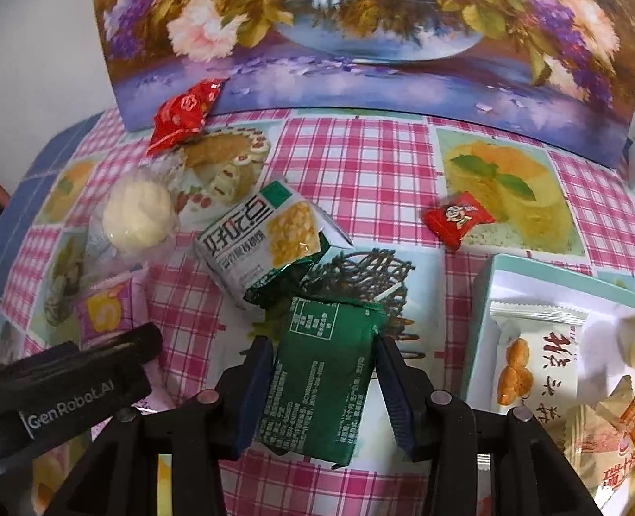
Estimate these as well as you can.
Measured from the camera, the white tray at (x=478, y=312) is eleven centimetres away.
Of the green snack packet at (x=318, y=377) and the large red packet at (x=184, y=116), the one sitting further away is the large red packet.
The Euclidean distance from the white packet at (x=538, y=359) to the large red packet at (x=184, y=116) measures twenty-nine centimetres.
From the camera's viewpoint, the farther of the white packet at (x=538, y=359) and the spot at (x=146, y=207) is the spot at (x=146, y=207).
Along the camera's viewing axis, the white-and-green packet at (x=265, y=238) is fourteen centimetres out.
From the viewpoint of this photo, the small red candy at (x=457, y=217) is fifteen centimetres away.
